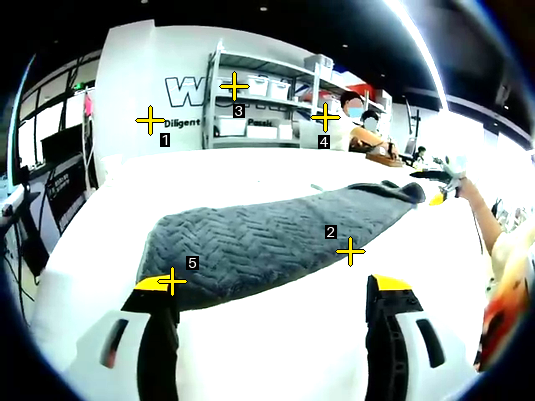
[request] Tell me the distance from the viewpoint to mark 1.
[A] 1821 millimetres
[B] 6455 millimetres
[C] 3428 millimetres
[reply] A
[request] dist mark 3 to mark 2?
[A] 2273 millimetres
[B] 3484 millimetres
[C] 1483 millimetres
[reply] A
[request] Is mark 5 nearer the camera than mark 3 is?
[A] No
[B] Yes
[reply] B
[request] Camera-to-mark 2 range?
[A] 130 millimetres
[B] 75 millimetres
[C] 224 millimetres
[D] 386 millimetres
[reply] C
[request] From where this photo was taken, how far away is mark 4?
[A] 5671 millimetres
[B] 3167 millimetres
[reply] B
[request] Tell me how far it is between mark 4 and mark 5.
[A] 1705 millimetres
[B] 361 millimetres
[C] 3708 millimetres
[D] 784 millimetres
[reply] C
